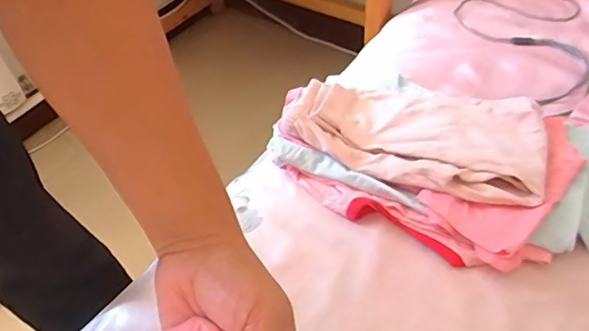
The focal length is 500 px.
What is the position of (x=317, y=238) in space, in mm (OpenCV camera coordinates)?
(29, 89, 613)

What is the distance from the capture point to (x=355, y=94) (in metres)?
0.71

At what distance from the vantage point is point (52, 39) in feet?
1.02

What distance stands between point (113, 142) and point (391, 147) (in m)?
0.40

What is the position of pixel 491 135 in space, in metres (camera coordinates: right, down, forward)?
(0.249, -0.038, 0.632)

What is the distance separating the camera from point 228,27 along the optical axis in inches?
80.17

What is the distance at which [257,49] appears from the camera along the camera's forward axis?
6.580ft

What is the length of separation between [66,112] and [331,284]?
0.35 m

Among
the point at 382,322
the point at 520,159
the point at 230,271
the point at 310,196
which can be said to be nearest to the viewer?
the point at 230,271

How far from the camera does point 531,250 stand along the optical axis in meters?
0.56

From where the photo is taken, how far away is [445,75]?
779 mm

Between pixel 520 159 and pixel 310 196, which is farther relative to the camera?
pixel 310 196

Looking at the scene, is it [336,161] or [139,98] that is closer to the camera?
[139,98]

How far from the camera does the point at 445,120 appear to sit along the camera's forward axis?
0.66 meters

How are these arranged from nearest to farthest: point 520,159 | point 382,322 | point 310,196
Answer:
point 382,322, point 520,159, point 310,196

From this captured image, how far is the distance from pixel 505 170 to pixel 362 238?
0.18 metres

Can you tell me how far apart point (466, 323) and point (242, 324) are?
320 mm

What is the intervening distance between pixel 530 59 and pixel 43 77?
2.276 feet

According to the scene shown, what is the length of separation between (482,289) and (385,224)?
0.13m

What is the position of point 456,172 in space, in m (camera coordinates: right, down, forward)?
(0.191, 0.008, 0.591)

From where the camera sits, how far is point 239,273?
314 millimetres

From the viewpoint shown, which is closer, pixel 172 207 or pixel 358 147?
pixel 172 207

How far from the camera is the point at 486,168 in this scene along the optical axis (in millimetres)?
584
